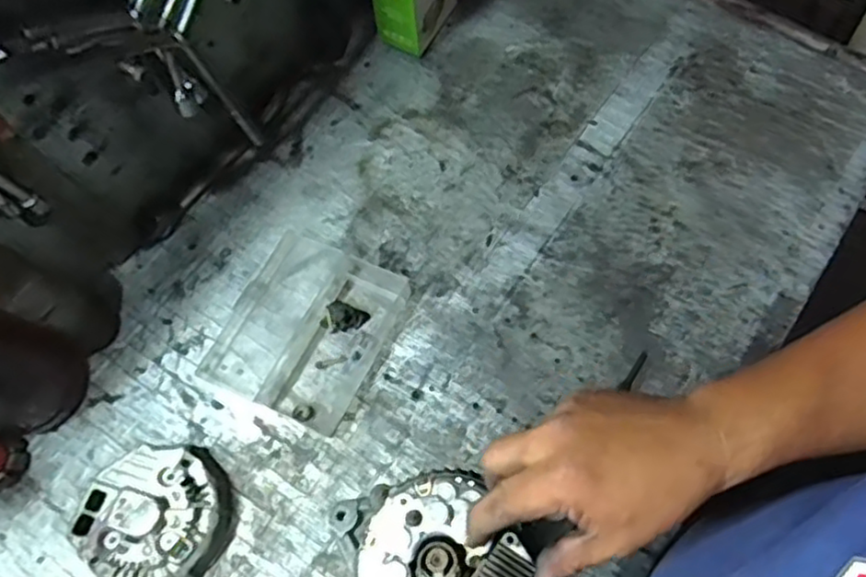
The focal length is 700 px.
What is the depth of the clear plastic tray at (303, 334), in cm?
64.9
